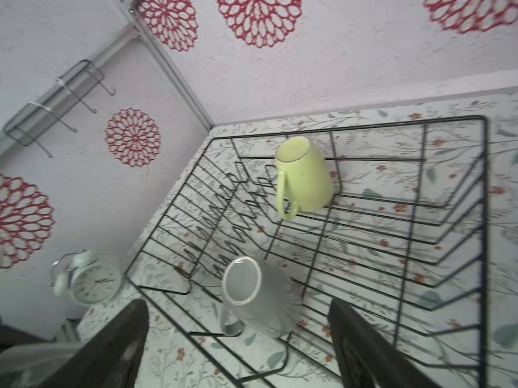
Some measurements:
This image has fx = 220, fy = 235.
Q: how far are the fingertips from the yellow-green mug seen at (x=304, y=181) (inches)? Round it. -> About 11 inches from the yellow-green mug seen at (x=304, y=181).
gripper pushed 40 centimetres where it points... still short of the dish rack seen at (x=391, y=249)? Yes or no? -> no
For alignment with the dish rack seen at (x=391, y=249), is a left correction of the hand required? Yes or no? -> no
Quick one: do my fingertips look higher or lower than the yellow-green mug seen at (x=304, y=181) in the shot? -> The fingertips are lower in the shot.
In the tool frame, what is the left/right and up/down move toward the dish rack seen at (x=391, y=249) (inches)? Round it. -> The sideways and vertical offset from the gripper's axis to the dish rack seen at (x=391, y=249) is 8 inches right and 5 inches down.
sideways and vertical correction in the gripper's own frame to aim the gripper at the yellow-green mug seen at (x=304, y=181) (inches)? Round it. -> Aligning the claw with the yellow-green mug seen at (x=304, y=181) in the gripper frame takes 4 inches right and 2 inches down.
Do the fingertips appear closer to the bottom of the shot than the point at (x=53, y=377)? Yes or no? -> No.
